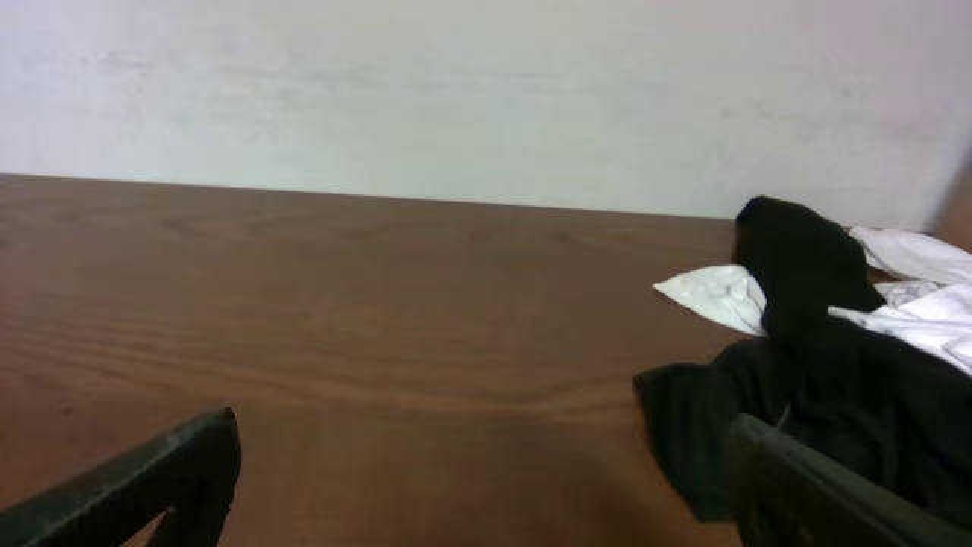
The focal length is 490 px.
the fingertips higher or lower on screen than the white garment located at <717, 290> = lower
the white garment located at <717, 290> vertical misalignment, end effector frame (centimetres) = down: 13.5
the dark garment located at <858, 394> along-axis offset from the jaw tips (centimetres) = 16.1
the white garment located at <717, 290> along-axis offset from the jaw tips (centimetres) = 33.8
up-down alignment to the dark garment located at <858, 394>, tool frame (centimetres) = down: 11.3
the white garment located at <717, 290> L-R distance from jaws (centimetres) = right: 21.7
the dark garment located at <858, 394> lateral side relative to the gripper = right
